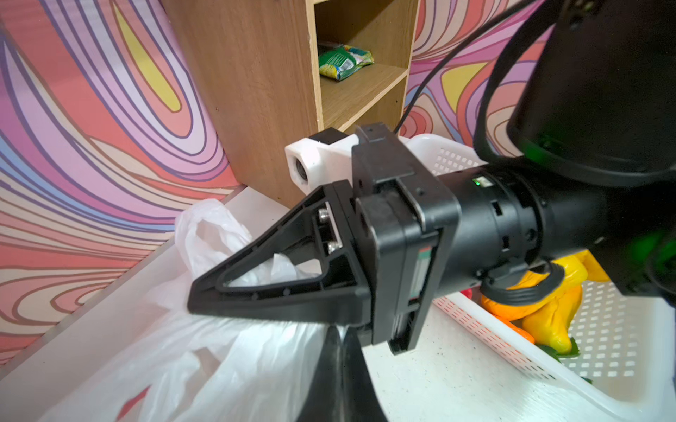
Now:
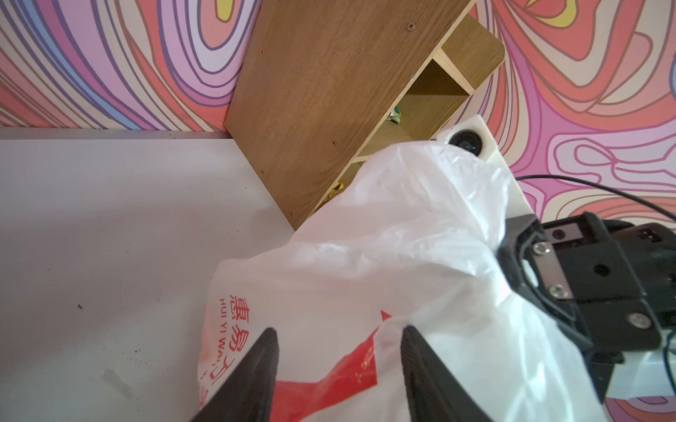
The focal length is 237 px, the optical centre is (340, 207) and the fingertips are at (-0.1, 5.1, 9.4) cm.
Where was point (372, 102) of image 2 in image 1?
[300, 86]
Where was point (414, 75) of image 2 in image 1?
[309, 34]
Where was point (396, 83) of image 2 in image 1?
[302, 54]
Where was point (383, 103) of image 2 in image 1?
[307, 79]
